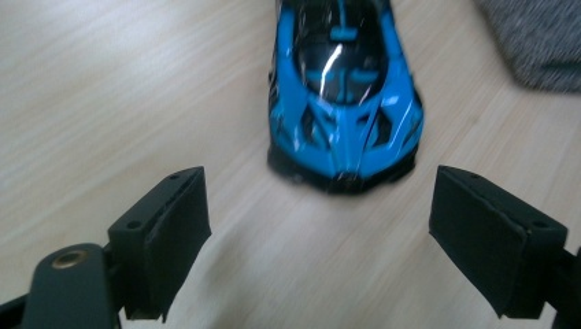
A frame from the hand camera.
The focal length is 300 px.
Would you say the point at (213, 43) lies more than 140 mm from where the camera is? yes
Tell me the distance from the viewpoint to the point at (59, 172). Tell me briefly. The depth is 139 mm.
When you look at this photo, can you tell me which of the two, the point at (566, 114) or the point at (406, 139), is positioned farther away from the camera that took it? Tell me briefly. The point at (566, 114), it's more distant.
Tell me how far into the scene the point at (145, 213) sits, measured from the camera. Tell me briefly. Approximately 67 mm.
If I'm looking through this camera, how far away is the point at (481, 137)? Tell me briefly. Its depth is about 152 mm.
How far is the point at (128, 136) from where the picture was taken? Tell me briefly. Approximately 150 mm.
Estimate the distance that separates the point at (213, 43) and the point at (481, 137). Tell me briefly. Estimated: 162 mm.
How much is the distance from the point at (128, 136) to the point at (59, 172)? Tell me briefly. I'd say 34 mm.
